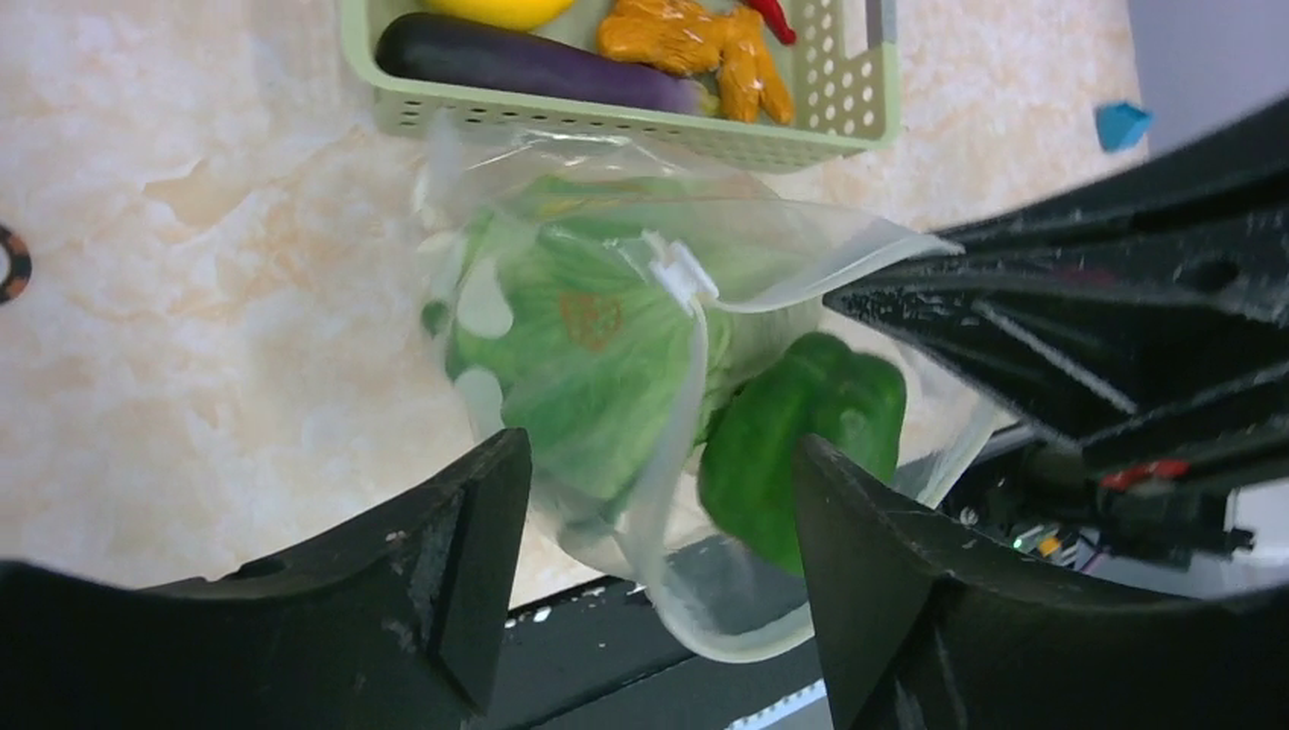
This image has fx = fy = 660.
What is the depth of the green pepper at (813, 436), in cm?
23.2
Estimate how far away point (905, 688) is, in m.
0.081
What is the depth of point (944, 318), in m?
0.170
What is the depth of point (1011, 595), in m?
0.059
